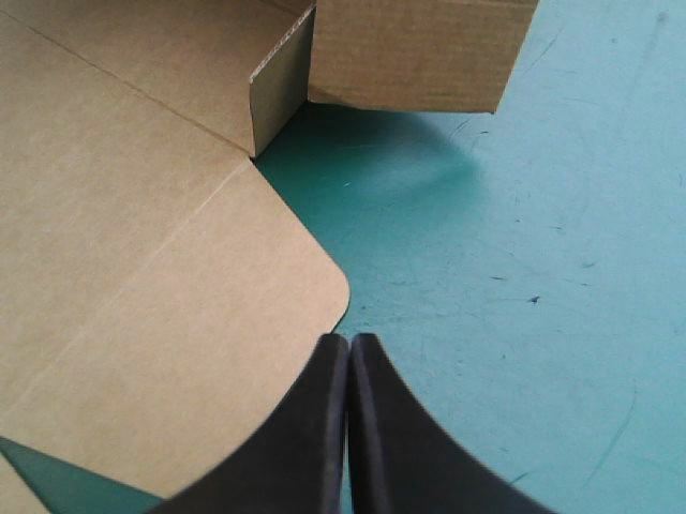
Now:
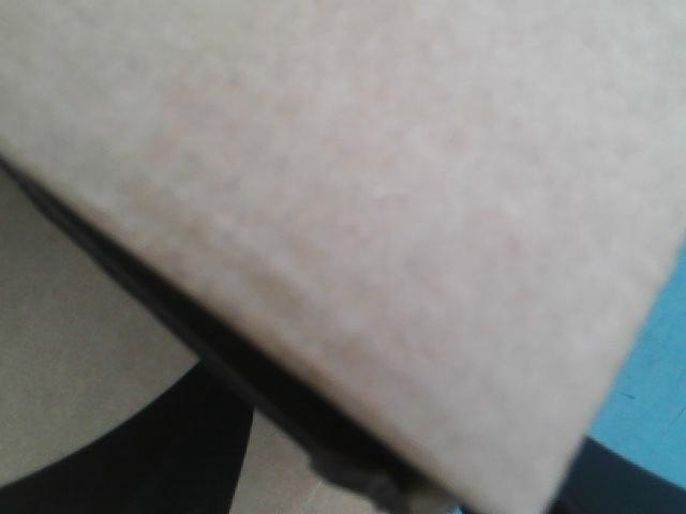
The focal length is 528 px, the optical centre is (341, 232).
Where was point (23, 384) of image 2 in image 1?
[66, 91]
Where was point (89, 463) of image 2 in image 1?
on the gripper
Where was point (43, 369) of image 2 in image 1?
[81, 82]
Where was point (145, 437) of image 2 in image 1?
on the gripper
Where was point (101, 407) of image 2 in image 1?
[121, 97]
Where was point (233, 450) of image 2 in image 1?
on the gripper
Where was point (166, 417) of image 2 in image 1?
on the gripper
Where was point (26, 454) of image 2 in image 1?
[66, 127]
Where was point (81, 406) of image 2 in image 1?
[108, 97]
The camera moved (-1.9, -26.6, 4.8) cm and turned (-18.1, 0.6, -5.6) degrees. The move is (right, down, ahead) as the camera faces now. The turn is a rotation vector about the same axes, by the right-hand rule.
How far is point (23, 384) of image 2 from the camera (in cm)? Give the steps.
Same point in image 1: (66, 91)
Lens distortion: small
Without the rotation = (66, 91) rotated by (18.1, -0.6, 5.6) degrees = (40, -146)
Shift in y = -146 − 384 = -530 px
Pixels from centre = -146 − 232 = -378 px
Depth = (focal length × move down − pixels from centre × move ahead) / shift = (528 × (-26.6) − (-378) × 4.8) / (-530) = (-14044.8 − (-1814.4)) / (-530) = -12230.4 / (-530) = 23.1 cm
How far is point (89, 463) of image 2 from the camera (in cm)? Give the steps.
Same point in image 1: it moves with the camera, so can't triangulate
Depth by eye ≈ 7.0 cm
